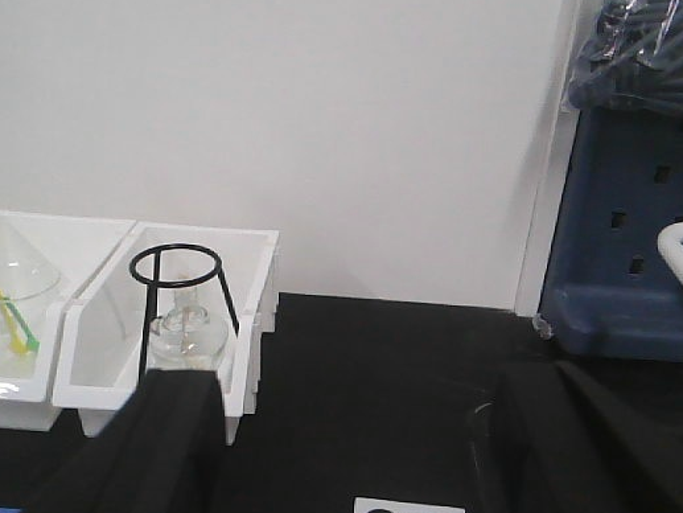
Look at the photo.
estimated depth of the blue pegboard located at (633, 214) = 72.5 cm.
depth to the spot at (134, 348) = 68.4 cm.
depth reading for the spot at (675, 138) = 68.3 cm.
nearer item, the spot at (95, 286) vs the spot at (515, 189) = The spot at (95, 286).
Distance (the blue pegboard located at (633, 214), the spot at (5, 336)) = 66.2 cm.
the spot at (5, 336) depth value = 64.3 cm.
depth to the spot at (323, 123) = 72.8 cm.
the spot at (300, 280) distance from lens = 82.1 cm.
